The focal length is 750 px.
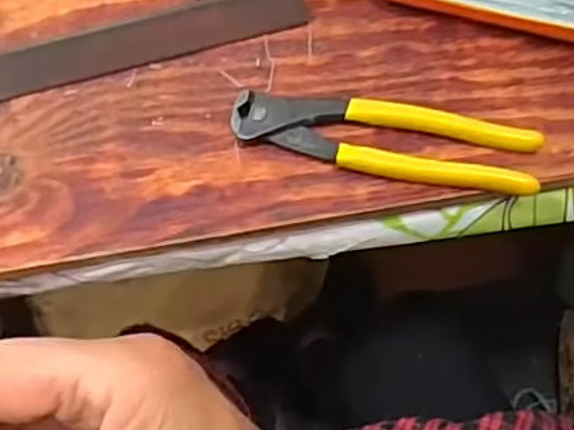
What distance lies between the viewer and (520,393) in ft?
3.514

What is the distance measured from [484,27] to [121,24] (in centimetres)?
21.6

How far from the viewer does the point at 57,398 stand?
0.671 feet

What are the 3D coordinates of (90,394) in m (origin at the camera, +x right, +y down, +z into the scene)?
(-0.051, 0.047, 0.203)

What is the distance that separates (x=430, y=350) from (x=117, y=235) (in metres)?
0.308

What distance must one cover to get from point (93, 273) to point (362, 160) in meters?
0.164

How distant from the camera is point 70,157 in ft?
1.401

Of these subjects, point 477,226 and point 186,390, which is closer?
point 186,390

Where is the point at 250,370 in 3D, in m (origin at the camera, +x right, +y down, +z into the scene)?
(-0.050, 0.218, 1.065)

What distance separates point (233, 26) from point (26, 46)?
123 mm

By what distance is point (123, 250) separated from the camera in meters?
0.401

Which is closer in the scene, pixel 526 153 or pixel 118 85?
pixel 526 153

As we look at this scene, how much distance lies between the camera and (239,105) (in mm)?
412

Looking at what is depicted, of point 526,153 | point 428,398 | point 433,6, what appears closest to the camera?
point 526,153

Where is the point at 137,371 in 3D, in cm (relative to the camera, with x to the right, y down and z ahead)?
(-4.0, 4.2, 20.6)

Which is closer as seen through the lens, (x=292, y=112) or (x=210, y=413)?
(x=210, y=413)

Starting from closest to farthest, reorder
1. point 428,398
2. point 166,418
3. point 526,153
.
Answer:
point 166,418 → point 526,153 → point 428,398

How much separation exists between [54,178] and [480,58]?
0.250 meters

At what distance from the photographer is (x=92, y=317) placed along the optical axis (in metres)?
1.206

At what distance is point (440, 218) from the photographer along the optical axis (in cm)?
41.5

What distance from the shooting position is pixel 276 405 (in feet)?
3.450

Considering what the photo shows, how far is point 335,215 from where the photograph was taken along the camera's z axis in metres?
0.400

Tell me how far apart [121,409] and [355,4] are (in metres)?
0.317
